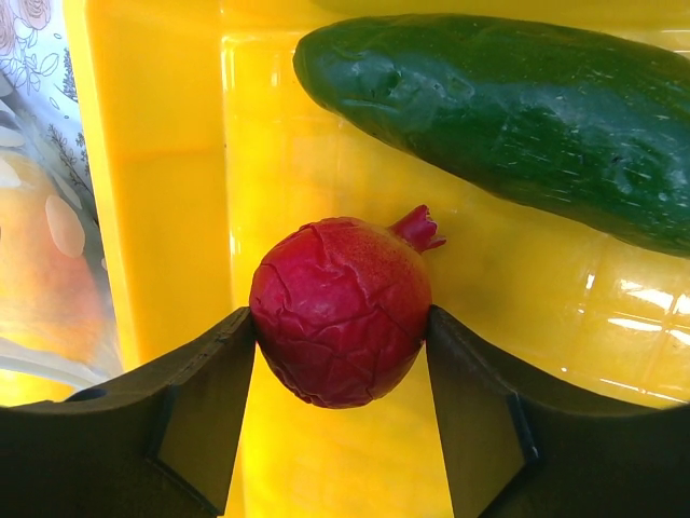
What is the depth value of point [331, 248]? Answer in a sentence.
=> Point [331, 248] has a depth from the camera of 12.7 centimeters.
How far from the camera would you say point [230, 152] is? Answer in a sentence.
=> Along the camera's viewing axis, point [230, 152] is 19.7 centimeters out.
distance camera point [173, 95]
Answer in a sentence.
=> Point [173, 95] is at a depth of 16.6 centimeters.
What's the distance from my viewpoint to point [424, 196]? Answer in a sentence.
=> Point [424, 196] appears at a camera distance of 16.6 centimeters.
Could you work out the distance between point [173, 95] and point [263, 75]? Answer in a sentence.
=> The direct distance between point [173, 95] and point [263, 75] works out to 3.8 centimeters.
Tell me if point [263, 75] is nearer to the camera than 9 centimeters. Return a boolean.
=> false
